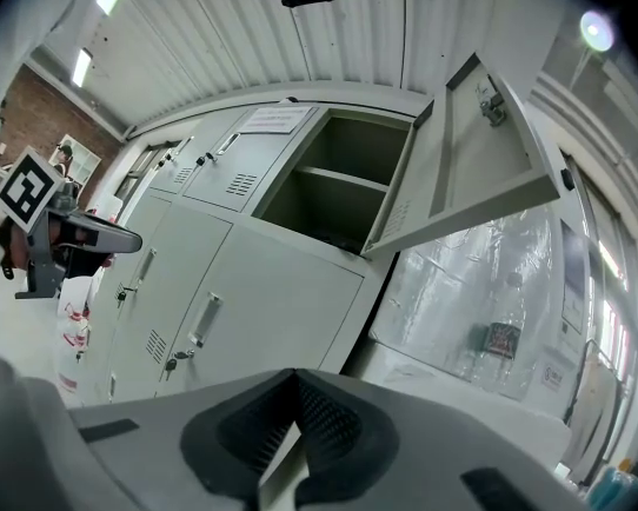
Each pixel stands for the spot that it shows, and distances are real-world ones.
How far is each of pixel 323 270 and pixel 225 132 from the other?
60.9 centimetres

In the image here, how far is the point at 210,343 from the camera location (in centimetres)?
26.9

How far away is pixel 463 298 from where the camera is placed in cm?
31.5

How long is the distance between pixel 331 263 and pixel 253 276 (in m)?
0.142

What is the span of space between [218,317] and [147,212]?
517 mm

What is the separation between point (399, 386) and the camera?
162mm

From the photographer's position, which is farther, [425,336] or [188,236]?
[188,236]

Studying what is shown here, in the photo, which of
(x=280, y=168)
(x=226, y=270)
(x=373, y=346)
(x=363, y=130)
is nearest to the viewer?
(x=373, y=346)

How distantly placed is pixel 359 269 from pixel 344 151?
46.0 cm

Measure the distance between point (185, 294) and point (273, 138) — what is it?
0.463 metres

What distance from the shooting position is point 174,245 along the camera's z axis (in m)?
0.372

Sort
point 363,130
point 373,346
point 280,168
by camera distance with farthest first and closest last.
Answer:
point 363,130, point 280,168, point 373,346

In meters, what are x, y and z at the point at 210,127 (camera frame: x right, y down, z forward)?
(-0.417, -0.528, 0.566)

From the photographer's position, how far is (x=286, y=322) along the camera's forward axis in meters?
0.270

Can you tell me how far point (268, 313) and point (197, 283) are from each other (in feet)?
0.603

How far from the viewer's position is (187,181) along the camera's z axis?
45.7cm

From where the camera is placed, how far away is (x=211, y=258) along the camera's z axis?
338 millimetres

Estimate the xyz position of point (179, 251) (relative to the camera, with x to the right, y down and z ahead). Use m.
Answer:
(-0.339, -0.018, 0.362)

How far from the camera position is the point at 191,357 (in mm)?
261

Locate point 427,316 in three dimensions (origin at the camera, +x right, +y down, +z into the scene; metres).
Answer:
(0.212, 0.111, 0.306)

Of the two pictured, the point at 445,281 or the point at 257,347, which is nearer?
the point at 257,347

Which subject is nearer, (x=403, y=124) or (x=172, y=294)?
(x=172, y=294)

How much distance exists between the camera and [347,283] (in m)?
0.281
